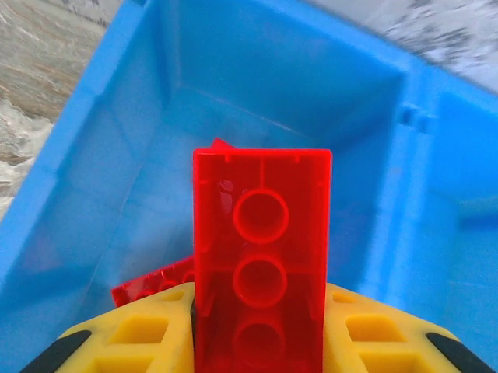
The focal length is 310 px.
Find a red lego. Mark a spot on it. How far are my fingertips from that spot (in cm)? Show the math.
Where the fingertips would meet: pixel (257, 301), depth ≈ 9.3 cm
Red lego: pixel (261, 201), depth ≈ 7.0 cm
Ahead = object depth - fingertip depth = 7.0 - 9.3 = -2.3 cm
Right of the fingertips ≈ 0.1 cm
Down from the fingertips ≈ -3.2 cm
Total distance = sqrt(ahead^2 + right^2 + down^2) = sqrt((-2.3)^2 + 0.1^2 + (-3.2)^2) = 3.9 cm
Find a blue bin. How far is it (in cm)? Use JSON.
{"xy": [185, 73], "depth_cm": 22.1}
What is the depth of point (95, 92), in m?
0.125
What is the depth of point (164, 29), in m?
0.163
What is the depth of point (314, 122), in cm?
23.2
